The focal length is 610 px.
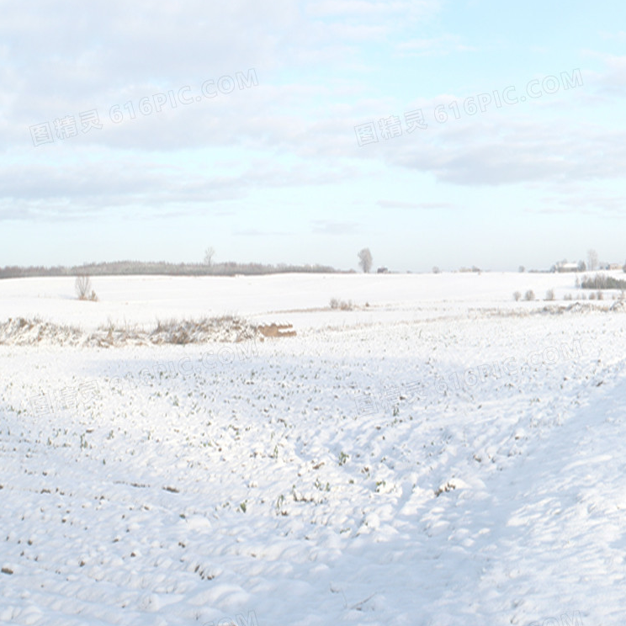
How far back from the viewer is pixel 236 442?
551 inches

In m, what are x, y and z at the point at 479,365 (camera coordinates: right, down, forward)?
(5.89, 1.87, 21.41)

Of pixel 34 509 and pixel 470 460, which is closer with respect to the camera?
pixel 34 509

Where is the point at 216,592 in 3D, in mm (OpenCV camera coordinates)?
(-1088, 3161, 6897)

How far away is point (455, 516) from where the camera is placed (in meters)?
9.08

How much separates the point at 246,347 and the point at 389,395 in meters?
14.8

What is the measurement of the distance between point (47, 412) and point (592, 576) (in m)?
15.1

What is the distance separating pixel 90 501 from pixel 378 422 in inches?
279

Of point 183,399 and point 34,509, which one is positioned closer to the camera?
point 34,509

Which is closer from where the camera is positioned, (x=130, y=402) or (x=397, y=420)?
(x=397, y=420)

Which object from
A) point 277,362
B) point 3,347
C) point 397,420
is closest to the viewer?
point 397,420

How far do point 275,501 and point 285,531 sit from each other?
1.37 m

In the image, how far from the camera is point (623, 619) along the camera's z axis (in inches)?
212

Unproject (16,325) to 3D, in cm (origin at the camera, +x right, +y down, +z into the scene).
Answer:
(-1811, 75, 3724)

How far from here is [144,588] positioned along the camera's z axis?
23.3ft

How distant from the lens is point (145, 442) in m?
14.2

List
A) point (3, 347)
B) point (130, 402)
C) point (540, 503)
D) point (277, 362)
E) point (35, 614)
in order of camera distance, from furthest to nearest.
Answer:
point (3, 347) → point (277, 362) → point (130, 402) → point (540, 503) → point (35, 614)

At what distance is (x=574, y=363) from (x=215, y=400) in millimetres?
11641

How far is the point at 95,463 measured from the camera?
12856mm

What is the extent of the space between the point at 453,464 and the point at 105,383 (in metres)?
14.1

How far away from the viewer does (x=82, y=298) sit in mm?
72584

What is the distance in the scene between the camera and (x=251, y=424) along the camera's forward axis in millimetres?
15589

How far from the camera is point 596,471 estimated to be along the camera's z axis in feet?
30.4
